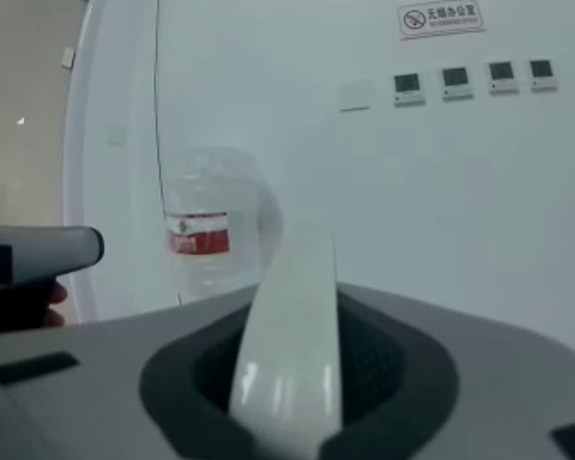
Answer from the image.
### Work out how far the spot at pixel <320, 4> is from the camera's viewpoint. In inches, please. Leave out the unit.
24.1

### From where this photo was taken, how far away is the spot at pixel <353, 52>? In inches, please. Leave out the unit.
24.2

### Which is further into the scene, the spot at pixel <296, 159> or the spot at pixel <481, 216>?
spot at pixel <296, 159>

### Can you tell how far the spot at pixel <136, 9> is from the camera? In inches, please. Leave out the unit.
34.0

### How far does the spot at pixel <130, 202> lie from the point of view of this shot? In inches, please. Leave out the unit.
42.3

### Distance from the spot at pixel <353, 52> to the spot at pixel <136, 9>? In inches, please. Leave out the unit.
44.8

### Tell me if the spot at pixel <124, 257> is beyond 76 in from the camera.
no

